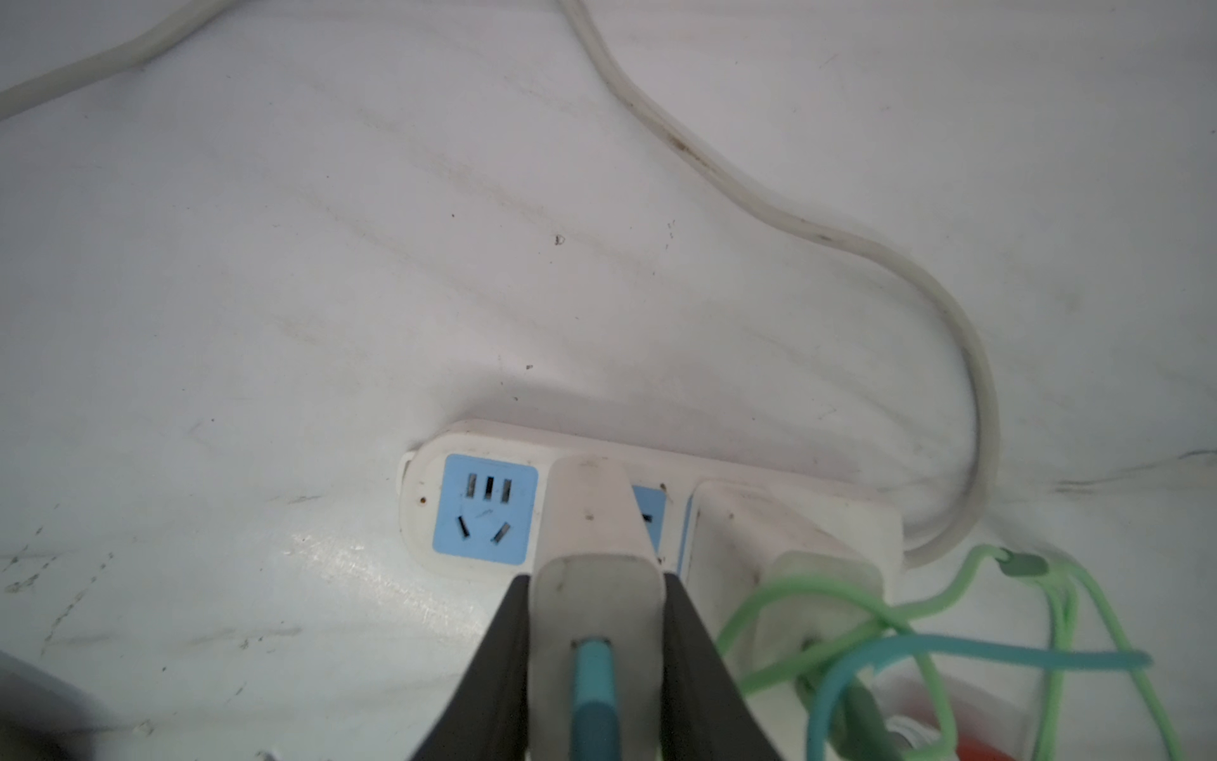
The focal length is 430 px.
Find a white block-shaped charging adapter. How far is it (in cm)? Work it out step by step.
Location: (598, 577)
Edge pixels: (530, 607), (662, 610)
Size in the image = √((662 - 530)² + (610 - 607)²) = 132 px
Real size ≈ 2.5 cm
Distance = focal length · real size / size in the image = 430 · 2.5 / 132 = 8.1 cm
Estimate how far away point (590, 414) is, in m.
0.18
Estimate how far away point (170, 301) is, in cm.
17.1
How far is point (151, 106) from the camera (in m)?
0.17
